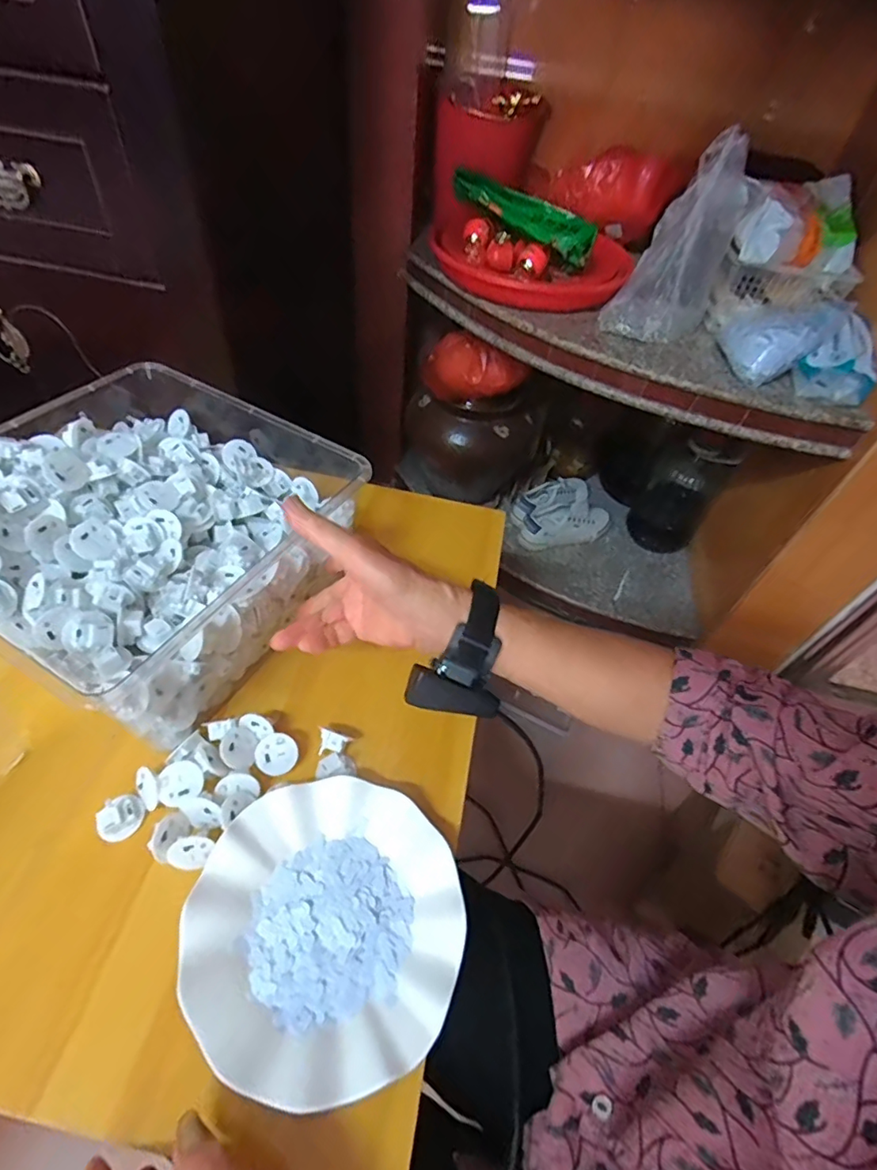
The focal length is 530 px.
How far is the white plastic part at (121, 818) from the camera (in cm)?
40.0
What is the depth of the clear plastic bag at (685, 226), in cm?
81.9
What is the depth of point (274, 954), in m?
0.357
